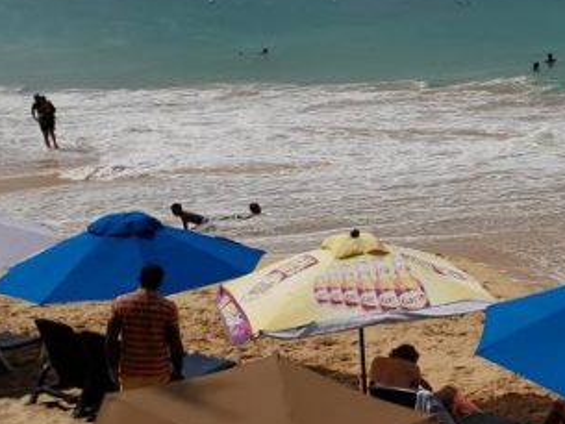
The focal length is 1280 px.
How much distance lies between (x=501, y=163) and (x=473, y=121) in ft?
19.9

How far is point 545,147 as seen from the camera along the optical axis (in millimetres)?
23639

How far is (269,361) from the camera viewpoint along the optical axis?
598 cm

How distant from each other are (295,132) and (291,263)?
19071mm

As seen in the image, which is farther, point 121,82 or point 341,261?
point 121,82

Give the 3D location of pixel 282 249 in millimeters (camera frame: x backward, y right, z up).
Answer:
(-16928, 17, -484)

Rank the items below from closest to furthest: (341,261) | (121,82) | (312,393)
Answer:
1. (312,393)
2. (341,261)
3. (121,82)

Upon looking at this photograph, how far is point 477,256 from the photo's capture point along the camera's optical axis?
15.7m

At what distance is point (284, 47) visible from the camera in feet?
174

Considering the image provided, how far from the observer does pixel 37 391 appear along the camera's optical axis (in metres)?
11.1

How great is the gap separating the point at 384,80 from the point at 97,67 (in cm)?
1406

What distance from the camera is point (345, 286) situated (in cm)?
862

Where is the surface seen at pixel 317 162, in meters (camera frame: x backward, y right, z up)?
(-23.82, 0.67, 0.91)

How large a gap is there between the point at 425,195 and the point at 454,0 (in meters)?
59.1

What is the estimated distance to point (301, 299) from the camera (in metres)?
8.56

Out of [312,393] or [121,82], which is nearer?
[312,393]

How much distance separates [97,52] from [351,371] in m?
45.3

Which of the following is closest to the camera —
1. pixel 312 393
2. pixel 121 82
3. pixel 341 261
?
pixel 312 393

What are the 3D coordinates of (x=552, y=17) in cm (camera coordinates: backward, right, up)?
(-5840, 1239, 903)

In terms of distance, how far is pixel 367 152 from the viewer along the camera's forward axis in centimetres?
2446

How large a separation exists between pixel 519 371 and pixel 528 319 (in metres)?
0.49

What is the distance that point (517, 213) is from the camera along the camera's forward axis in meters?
18.0
